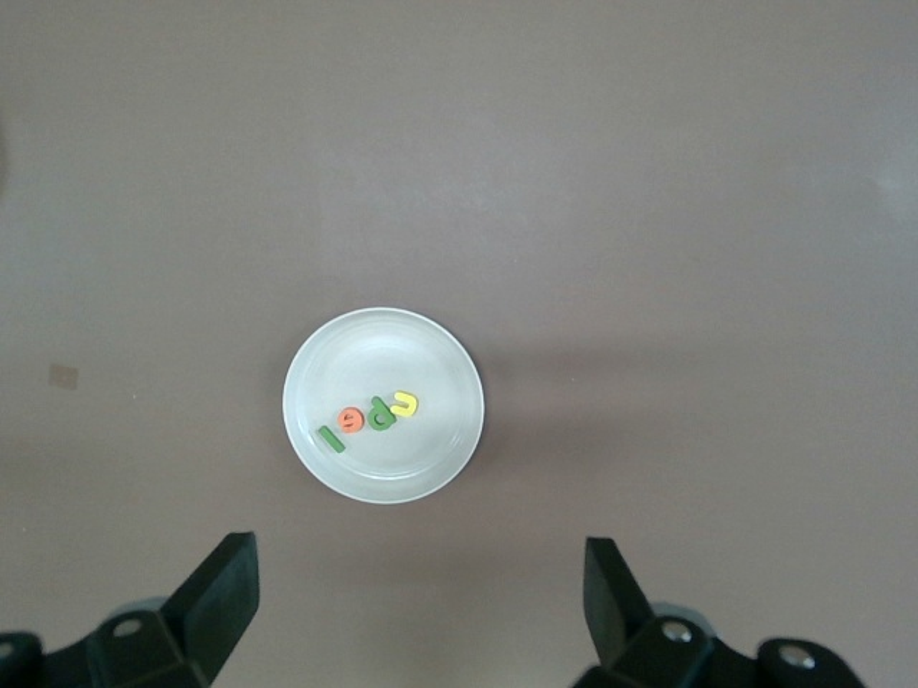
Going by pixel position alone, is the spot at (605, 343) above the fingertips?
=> Yes.
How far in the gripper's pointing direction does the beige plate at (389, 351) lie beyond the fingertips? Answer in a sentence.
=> For the fingertips to be even with the beige plate at (389, 351), the arm must advance 15.6 in.
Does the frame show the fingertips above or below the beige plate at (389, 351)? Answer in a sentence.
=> In the frame, the fingertips are below the beige plate at (389, 351).
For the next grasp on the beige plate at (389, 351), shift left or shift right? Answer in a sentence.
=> To bring the tool in line with the beige plate at (389, 351), nudge it left.
